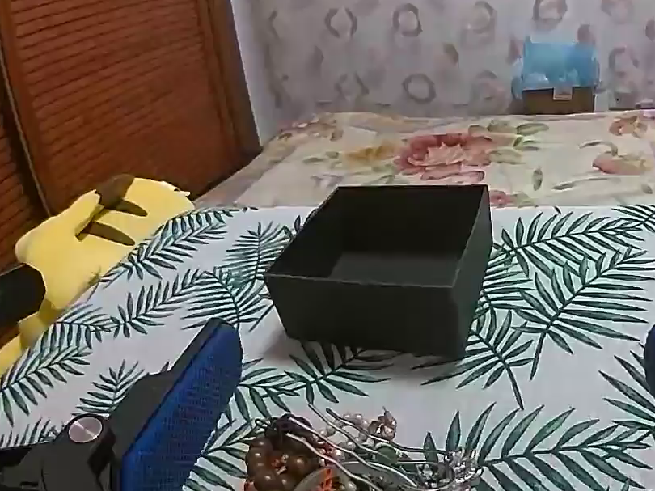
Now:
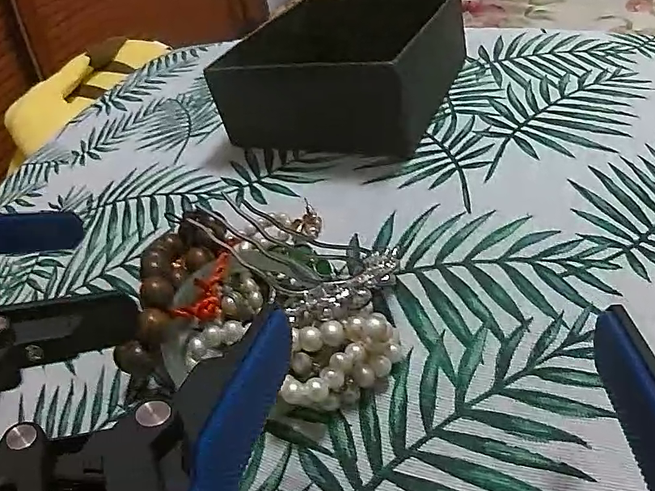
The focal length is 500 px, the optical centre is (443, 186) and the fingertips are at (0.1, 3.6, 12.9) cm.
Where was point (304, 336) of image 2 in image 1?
out of view
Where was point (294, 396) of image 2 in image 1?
out of view
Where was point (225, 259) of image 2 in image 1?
[329, 469]
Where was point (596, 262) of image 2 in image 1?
[630, 444]
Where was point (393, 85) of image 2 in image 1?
[444, 304]
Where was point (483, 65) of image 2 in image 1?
[509, 251]
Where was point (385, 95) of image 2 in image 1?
[440, 311]
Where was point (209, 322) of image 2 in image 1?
out of view
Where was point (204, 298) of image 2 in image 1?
out of view
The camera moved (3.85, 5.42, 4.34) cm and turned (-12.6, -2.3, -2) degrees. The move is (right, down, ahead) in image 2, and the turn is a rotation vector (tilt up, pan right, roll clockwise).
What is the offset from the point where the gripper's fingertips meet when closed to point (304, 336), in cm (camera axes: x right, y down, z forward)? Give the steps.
Same point in image 1: out of view, so can't triangulate
Depth: about 14.6 cm
Right of the camera: about -4.3 cm
Down from the camera: about 4.7 cm
From the fingertips = (right, down, depth) - fingertips = (-4.3, 4.7, 14.6) - (0.1, 3.6, 12.9) = (-4.4, 1.1, 1.7) cm
Would closing now pinch that exact spot? maybe
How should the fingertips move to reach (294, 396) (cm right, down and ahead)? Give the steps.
Same point in image 1: out of view, so can't triangulate
Depth: about 14.1 cm
Right of the camera: about -4.6 cm
Down from the camera: about 6.6 cm
From the fingertips = (right, down, depth) - fingertips = (-4.6, 6.6, 14.1) - (0.1, 3.6, 12.9) = (-4.7, 3.0, 1.2) cm
Would closing now pinch that exact spot? no
